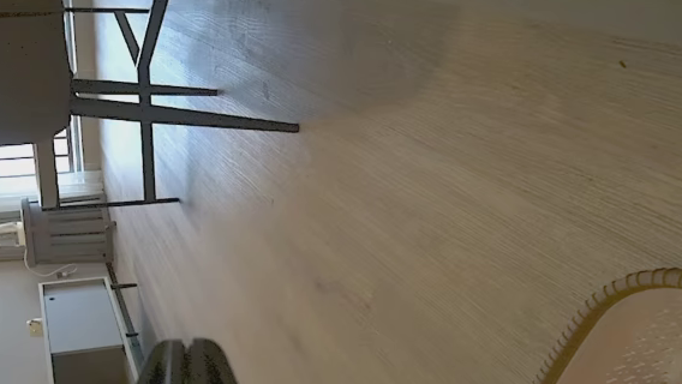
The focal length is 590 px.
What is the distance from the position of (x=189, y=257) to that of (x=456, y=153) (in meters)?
1.362

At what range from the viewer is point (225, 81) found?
145.9 cm

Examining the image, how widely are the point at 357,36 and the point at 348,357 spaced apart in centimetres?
50.9

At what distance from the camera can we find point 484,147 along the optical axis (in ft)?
2.341

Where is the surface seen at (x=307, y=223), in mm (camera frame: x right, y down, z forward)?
(-61, 59, 1113)

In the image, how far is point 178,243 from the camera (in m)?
2.043

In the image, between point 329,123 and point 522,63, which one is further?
point 329,123

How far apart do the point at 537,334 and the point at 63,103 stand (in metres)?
0.746

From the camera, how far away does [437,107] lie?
781 millimetres

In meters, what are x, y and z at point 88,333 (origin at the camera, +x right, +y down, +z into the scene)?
(-1.095, 0.618, 2.409)

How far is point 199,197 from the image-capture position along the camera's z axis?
68.48 inches

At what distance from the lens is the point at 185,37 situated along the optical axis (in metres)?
1.744

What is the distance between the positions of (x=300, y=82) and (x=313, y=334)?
465 mm

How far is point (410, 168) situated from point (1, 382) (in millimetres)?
2648

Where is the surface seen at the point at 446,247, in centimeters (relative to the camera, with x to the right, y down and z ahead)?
(12.4, 7.1, 78.1)

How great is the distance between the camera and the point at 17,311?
3.105 m

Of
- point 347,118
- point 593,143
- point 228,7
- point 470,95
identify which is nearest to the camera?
point 593,143

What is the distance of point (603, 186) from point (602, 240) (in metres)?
0.047

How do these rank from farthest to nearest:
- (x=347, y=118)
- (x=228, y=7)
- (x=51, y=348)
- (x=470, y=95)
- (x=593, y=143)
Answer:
(x=51, y=348), (x=228, y=7), (x=347, y=118), (x=470, y=95), (x=593, y=143)

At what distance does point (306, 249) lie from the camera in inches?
44.50

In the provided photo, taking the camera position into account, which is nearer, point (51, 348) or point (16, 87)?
point (16, 87)

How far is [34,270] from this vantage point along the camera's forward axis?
342.5cm

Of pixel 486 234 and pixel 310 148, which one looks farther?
pixel 310 148
